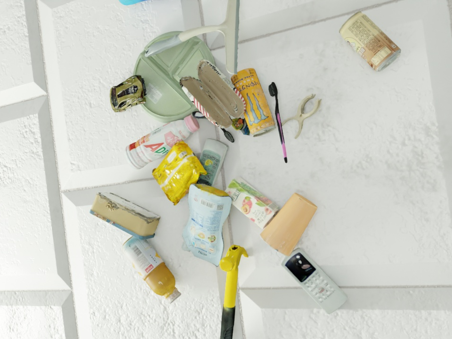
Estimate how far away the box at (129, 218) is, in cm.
110.1
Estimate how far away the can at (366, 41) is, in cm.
85.8
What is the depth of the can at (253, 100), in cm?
96.4
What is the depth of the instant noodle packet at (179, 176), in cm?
104.4
